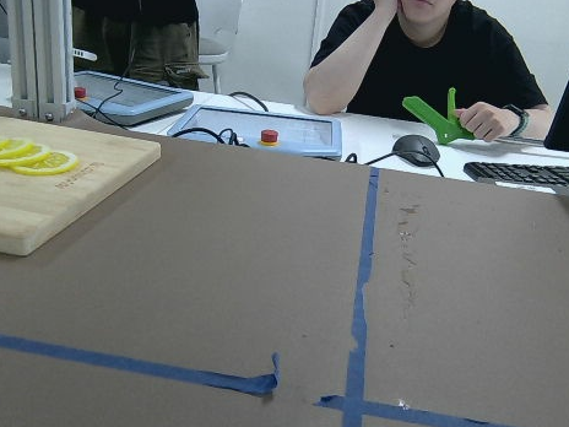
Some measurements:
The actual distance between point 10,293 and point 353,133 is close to 89 centimetres.
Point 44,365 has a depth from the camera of 31 centimetres.
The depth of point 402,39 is 131 centimetres.
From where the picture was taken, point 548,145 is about 68 centimetres away.
